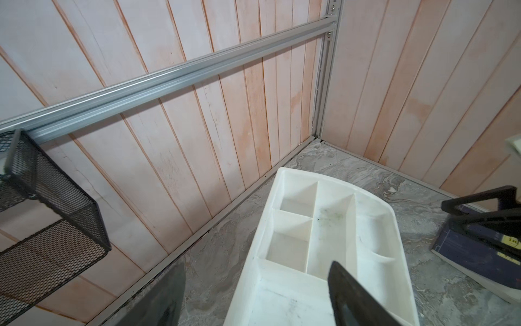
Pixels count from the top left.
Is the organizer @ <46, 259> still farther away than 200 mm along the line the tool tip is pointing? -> nope
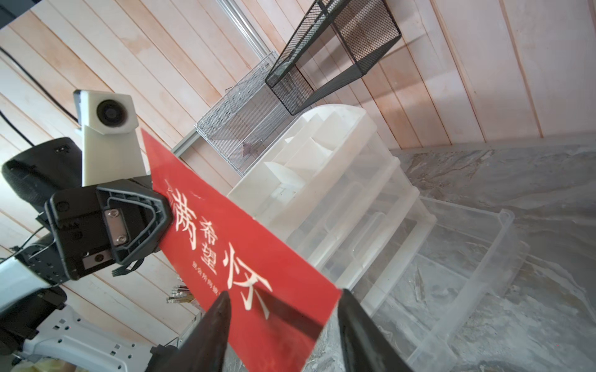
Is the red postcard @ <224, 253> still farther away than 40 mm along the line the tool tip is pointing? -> nope
